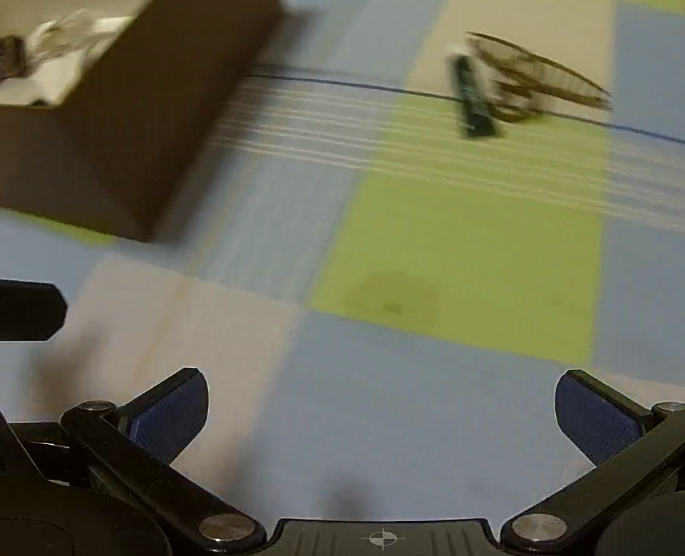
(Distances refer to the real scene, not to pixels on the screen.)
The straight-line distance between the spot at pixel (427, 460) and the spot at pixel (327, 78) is twenty-eight centimetres.
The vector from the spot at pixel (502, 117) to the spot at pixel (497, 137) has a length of two centimetres.
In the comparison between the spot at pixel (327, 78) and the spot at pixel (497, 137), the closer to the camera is the spot at pixel (497, 137).
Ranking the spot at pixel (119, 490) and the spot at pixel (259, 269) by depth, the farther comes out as the spot at pixel (259, 269).
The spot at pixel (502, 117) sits thirty-three centimetres from the camera.
